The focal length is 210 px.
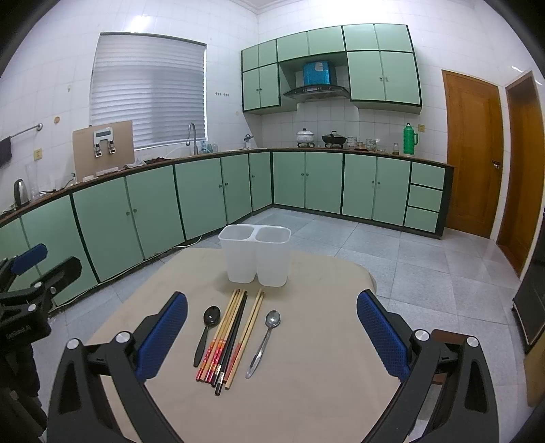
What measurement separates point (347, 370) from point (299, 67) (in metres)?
3.10

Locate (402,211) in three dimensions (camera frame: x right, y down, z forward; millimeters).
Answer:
(1327, -213, 1826)

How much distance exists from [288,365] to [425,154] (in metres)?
2.65

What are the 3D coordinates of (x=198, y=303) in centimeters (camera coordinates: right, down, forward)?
(-15.7, 15.3, 40.7)

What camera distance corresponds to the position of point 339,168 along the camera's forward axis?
208.5 centimetres

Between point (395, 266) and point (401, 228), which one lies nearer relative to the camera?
point (395, 266)

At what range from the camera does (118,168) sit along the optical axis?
1259 mm

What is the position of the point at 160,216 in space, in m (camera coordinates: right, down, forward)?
(-0.887, -0.120, 1.488)

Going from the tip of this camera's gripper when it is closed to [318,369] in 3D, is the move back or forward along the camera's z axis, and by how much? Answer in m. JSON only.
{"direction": "forward", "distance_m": 0.132}

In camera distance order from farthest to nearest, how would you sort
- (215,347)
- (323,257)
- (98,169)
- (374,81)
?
(374,81) > (98,169) > (323,257) > (215,347)

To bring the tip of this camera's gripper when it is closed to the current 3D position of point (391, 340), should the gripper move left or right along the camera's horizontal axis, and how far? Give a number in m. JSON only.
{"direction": "right", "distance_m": 0.050}

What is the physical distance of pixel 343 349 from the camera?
29.1 cm

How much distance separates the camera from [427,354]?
5.2cm

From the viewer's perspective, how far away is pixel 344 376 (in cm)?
24.2

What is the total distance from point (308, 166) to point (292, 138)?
2.618 ft

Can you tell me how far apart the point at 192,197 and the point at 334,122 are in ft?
6.58

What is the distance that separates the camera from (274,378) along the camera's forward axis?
0.827 feet

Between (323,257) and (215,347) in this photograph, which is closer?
(215,347)

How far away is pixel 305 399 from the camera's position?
0.705 feet

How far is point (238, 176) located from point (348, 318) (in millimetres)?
1971

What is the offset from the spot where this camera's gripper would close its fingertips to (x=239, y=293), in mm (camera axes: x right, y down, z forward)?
(-72, 98, 308)

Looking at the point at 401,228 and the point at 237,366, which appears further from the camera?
the point at 401,228

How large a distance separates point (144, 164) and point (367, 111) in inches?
97.75

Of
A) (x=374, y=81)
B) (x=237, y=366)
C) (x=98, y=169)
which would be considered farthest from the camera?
(x=374, y=81)

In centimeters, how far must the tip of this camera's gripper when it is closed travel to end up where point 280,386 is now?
21.3

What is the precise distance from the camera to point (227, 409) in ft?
0.66

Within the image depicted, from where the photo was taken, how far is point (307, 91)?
2006 millimetres
